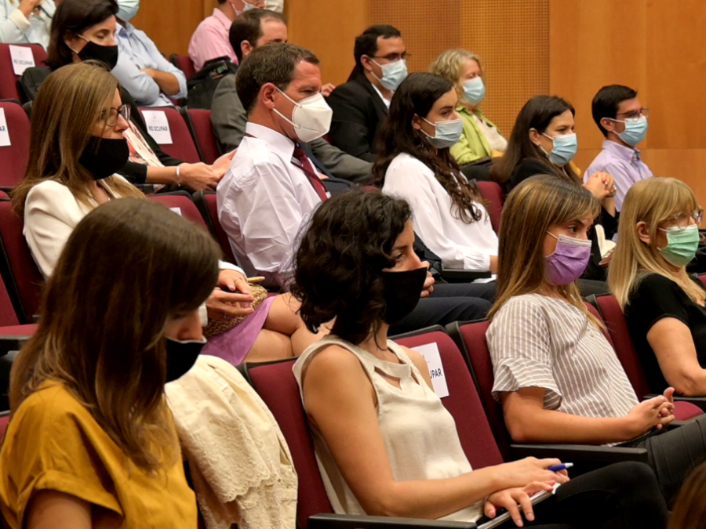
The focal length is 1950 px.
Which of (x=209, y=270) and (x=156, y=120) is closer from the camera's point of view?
(x=209, y=270)

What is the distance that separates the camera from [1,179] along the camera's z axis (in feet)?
20.3

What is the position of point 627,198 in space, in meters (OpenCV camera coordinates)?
(0.87, -0.21, 6.16)

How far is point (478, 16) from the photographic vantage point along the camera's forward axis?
12248 mm

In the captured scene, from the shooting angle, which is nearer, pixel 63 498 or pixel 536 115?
pixel 63 498

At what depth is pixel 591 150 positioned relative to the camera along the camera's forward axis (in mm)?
11653

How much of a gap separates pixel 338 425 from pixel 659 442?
1336 mm

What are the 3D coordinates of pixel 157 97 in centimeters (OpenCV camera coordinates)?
(-91, -78, 907)

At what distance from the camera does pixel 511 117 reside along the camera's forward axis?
12.2 m

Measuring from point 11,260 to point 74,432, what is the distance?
7.49 feet

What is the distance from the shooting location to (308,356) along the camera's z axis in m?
3.64

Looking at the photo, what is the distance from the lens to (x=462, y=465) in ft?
12.8

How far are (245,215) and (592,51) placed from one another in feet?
20.5

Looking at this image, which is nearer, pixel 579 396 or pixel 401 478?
pixel 401 478

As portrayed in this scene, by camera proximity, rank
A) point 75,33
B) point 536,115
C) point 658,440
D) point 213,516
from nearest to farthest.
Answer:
1. point 213,516
2. point 658,440
3. point 75,33
4. point 536,115

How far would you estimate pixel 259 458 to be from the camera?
10.5ft

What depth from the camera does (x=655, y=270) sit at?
5.88 meters

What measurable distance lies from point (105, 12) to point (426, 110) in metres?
1.24

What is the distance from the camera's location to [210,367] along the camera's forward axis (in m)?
3.30

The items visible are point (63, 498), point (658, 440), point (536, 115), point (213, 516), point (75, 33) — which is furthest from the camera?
point (536, 115)

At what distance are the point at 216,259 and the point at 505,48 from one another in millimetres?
9682

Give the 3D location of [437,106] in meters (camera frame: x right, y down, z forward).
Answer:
(0.31, -0.59, 7.28)

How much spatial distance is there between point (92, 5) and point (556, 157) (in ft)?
7.53
